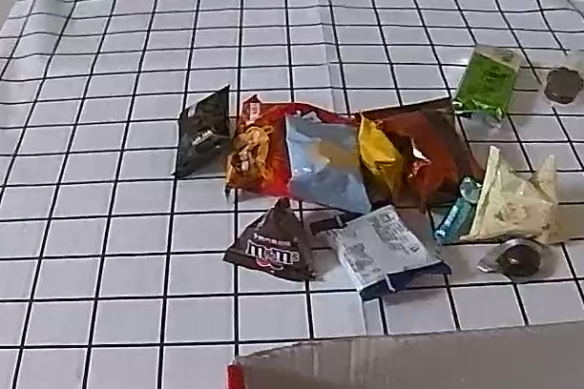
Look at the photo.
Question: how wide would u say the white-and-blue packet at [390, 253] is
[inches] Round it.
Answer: 2 in

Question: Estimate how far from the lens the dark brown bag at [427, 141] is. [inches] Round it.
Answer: 20 in

